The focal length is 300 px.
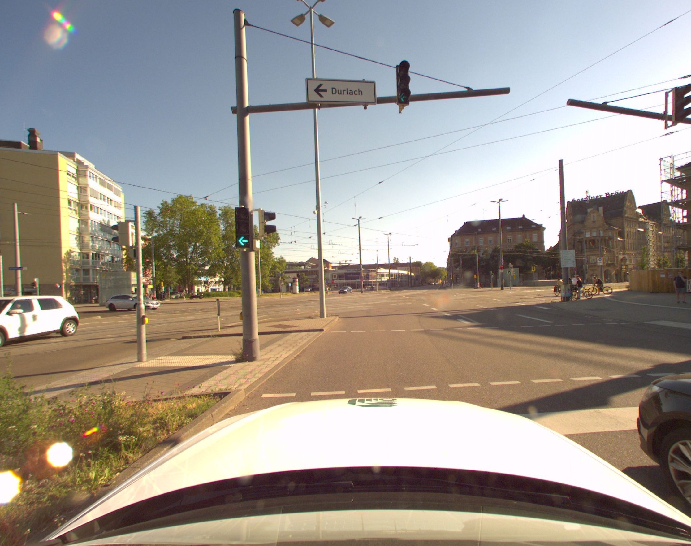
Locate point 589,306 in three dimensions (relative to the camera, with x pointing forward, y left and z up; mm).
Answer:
(16505, -14385, -1932)

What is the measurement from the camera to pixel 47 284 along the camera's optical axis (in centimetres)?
4837

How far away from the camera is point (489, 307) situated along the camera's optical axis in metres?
18.4

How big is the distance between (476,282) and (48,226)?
8244cm

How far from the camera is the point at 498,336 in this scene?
8.51 meters

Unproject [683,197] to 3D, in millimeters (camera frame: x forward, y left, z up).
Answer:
(25452, -31136, 6920)

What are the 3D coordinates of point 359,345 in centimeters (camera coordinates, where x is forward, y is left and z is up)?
(774, -40, -186)

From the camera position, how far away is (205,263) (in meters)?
65.8

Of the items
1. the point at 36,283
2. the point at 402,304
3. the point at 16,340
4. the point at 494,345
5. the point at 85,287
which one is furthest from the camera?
the point at 85,287

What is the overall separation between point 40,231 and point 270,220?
198 ft

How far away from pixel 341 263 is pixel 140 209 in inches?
1940

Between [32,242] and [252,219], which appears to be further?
[32,242]

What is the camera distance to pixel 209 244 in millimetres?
58831

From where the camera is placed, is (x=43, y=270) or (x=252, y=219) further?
(x=43, y=270)

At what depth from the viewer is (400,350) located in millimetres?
6956

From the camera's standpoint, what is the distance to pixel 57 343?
34.4 feet

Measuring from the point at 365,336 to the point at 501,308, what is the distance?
40.1ft

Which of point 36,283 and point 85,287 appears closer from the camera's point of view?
point 36,283

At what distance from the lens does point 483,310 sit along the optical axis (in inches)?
662

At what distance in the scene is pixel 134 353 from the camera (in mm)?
8312

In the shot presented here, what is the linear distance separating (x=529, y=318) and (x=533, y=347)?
7075mm

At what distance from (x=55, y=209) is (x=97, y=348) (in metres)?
54.9

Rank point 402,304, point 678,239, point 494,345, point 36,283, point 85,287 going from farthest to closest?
1. point 85,287
2. point 36,283
3. point 678,239
4. point 402,304
5. point 494,345
